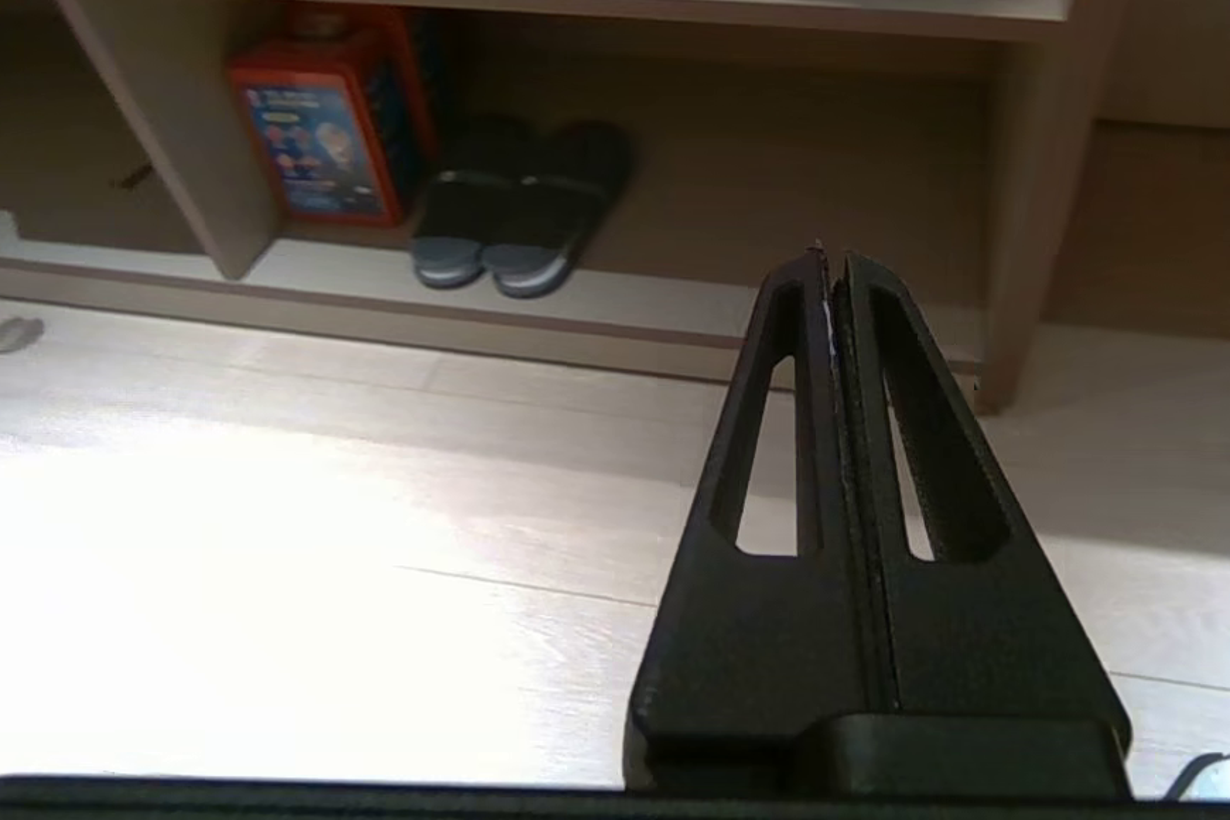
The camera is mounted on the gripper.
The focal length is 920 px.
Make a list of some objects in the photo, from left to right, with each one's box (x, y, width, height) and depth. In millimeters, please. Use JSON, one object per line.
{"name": "black slipper", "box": [410, 116, 123, 172], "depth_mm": 1010}
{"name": "black slipper", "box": [482, 122, 151, 176], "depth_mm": 1041}

